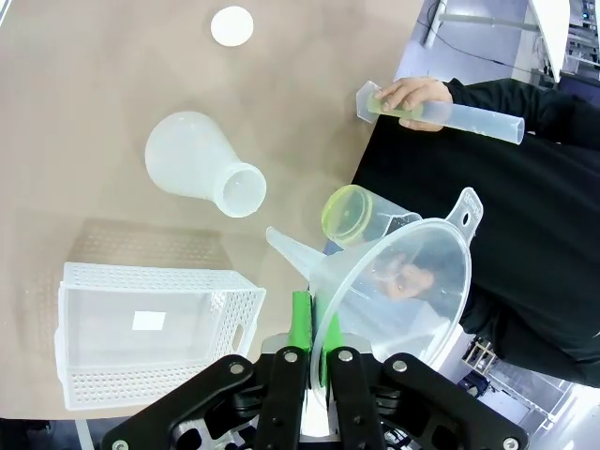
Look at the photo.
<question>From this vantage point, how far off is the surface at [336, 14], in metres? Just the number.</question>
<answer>0.440</answer>
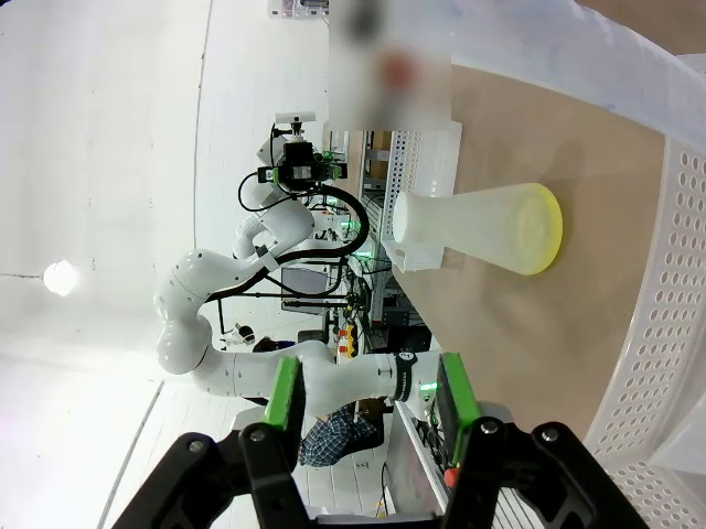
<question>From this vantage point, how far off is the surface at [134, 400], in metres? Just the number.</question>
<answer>3.243</answer>
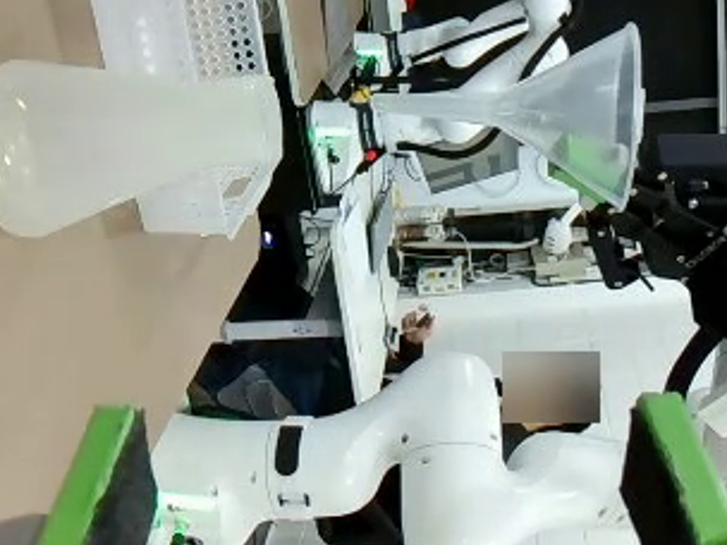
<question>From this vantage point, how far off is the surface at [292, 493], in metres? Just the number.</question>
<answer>0.903</answer>
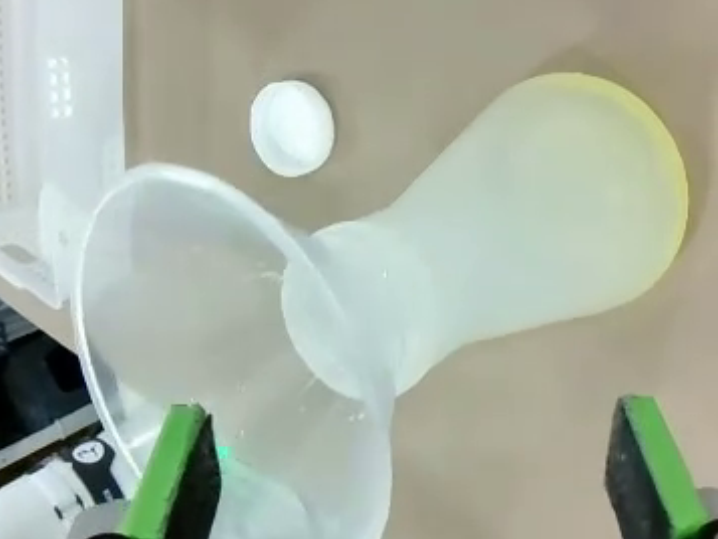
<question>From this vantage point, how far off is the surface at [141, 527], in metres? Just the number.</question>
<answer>0.105</answer>
